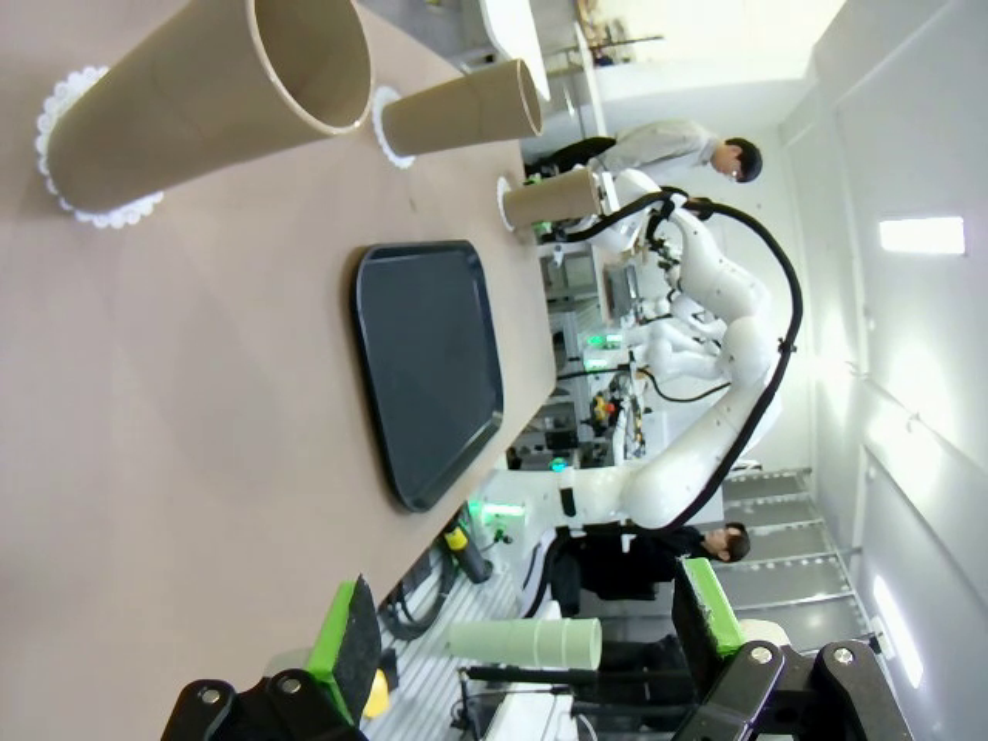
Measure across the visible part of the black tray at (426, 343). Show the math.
Actual size ≈ 26.3 cm
Opposite edges: (409, 245), (452, 483)
Apparent size = √((452 - 409)² + (483 - 245)²) = 242 px
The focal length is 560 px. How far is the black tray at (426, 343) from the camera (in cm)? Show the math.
Distance = focal length × actual size / apparent size = 560 × 26.3 / 242 = 60.9 cm
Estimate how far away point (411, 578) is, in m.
0.783
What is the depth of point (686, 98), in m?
3.571
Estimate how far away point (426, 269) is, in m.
0.632
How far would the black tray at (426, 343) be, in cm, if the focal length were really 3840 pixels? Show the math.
Distance = focal length × actual size / apparent size = 3840 × 26.3 / 242 = 417.3 cm
